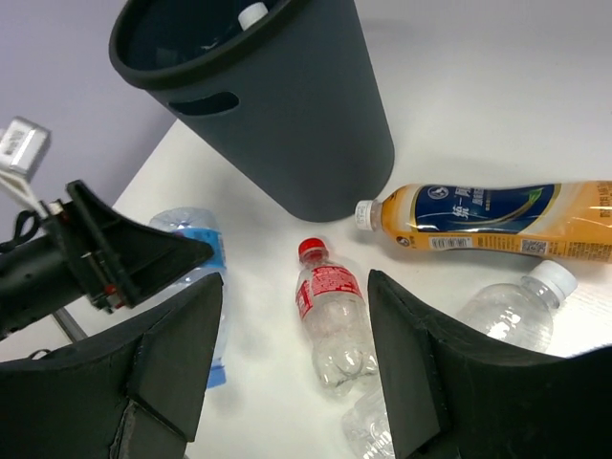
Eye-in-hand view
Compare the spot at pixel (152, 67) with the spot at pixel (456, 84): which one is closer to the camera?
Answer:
spot at pixel (152, 67)
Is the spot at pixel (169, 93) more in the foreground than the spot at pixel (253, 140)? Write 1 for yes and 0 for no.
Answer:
1
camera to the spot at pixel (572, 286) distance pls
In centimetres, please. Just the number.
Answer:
27.6
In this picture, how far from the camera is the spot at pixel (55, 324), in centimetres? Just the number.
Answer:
56.0
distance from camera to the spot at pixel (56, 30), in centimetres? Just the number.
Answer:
53.0
